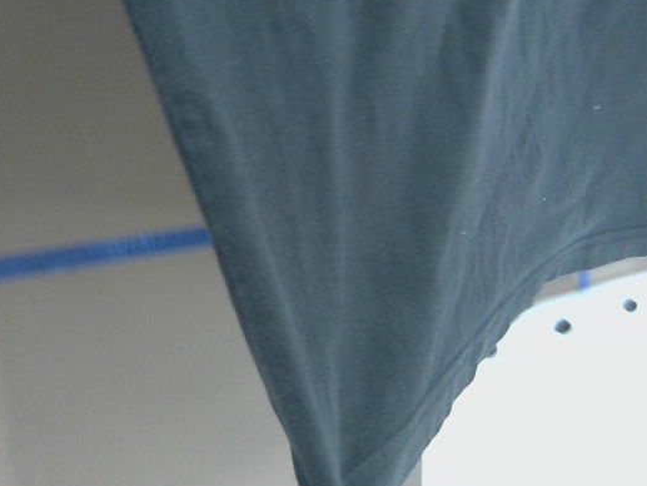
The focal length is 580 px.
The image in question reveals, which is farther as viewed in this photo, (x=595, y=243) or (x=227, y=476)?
(x=595, y=243)

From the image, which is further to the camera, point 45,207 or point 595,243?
point 595,243

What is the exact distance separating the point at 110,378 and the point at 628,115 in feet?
1.032

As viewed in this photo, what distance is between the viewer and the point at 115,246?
0.241 m

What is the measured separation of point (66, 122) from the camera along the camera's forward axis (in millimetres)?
220

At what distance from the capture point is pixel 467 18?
10.26 inches

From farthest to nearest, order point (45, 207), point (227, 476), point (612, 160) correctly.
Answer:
point (612, 160) > point (227, 476) > point (45, 207)

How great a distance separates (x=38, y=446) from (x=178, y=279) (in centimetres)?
9.4

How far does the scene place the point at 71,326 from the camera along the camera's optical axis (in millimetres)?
243

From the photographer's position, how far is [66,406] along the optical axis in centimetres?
25.1

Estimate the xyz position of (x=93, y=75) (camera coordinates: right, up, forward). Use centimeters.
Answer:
(-8.9, 6.4, 21.9)

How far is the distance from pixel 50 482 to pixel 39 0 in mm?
203

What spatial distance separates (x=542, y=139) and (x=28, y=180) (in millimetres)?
245

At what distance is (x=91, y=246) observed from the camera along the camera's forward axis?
0.237 metres

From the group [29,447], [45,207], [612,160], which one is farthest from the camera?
[612,160]

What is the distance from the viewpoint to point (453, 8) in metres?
0.257

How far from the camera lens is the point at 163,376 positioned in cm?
26.8

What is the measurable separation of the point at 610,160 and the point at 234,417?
0.832ft

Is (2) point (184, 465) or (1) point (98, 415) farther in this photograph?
(2) point (184, 465)

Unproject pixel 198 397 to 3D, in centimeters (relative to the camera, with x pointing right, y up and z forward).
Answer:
(-6.0, -7.4, 28.0)

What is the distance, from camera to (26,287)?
230mm

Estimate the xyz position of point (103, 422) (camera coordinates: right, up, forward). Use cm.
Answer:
(-9.9, -8.1, 26.1)

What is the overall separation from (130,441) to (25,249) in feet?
0.340
